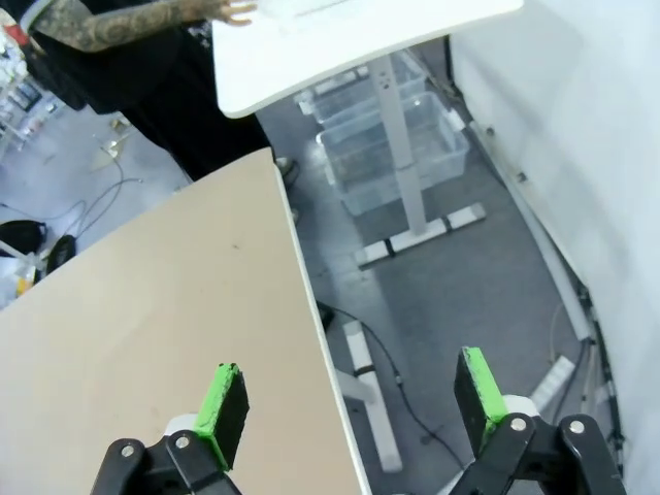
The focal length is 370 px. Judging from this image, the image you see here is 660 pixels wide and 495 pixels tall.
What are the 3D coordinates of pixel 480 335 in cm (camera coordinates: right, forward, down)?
(50.3, 121.5, 27.9)

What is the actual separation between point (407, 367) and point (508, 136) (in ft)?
3.29

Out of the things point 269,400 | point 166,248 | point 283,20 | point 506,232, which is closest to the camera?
point 269,400

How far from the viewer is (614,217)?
81.0cm

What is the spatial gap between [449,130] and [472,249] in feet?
1.63

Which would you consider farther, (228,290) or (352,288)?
(352,288)

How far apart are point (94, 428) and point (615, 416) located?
140.2cm

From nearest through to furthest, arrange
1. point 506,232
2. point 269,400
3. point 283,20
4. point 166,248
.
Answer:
1. point 269,400
2. point 166,248
3. point 283,20
4. point 506,232

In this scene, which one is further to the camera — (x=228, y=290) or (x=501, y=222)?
(x=501, y=222)

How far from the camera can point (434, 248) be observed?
1.41m

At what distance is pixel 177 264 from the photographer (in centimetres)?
45.7

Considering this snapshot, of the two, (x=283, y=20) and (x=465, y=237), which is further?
(x=465, y=237)

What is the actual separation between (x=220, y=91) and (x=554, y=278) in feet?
4.02

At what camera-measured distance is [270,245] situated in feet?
1.38

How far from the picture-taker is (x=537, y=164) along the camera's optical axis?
1202 millimetres

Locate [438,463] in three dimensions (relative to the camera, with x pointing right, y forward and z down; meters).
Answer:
(0.340, 1.068, 0.684)

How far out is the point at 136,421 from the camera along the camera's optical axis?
37.2 centimetres

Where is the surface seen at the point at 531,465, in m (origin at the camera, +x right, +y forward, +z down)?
(0.053, 0.080, 0.056)

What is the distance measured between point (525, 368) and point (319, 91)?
1552 mm

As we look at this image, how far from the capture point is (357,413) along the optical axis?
1.22m

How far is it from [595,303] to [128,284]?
52.01 inches

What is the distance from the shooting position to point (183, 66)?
0.81m

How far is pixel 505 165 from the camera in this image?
146.2 centimetres
